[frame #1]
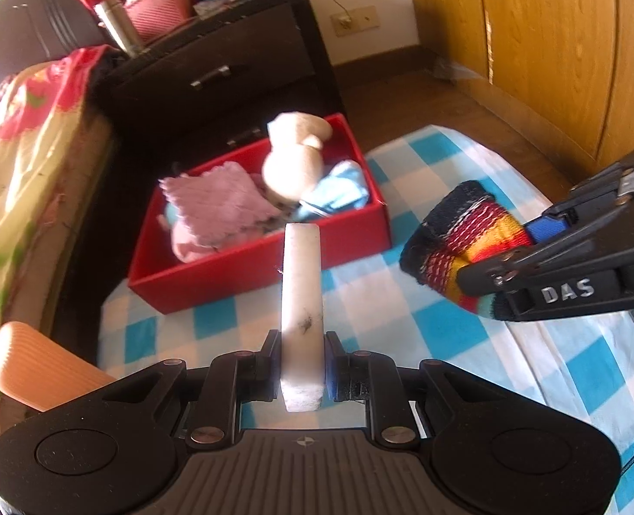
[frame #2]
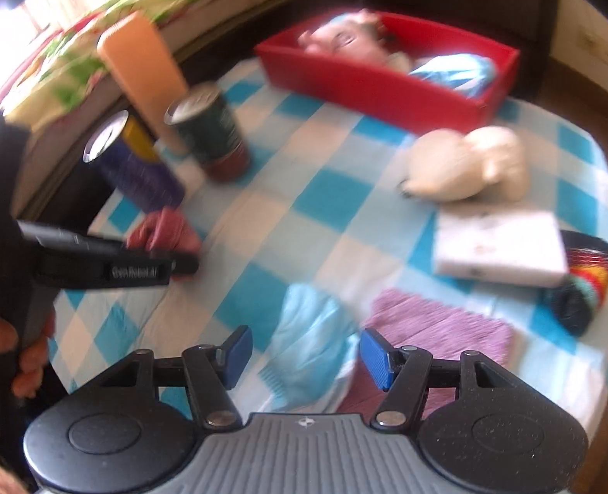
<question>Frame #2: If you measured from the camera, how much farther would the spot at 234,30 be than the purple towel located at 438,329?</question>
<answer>251 millimeters</answer>
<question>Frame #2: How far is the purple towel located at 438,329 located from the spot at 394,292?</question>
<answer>43 millimeters</answer>
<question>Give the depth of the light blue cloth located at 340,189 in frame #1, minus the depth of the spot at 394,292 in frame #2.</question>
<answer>116 millimeters</answer>
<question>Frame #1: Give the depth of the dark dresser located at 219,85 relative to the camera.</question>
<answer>667 millimeters</answer>
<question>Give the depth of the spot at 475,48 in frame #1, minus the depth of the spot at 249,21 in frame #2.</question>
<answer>298 millimeters</answer>
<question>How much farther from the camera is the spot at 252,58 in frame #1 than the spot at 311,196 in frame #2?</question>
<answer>374 millimeters</answer>
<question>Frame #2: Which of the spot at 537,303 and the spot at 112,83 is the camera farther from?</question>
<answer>The spot at 112,83</answer>
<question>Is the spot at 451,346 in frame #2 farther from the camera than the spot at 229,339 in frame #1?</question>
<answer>No</answer>
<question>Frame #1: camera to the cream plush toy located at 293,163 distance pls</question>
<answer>334 millimeters</answer>
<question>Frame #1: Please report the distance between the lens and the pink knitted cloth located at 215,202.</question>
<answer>337 millimeters</answer>
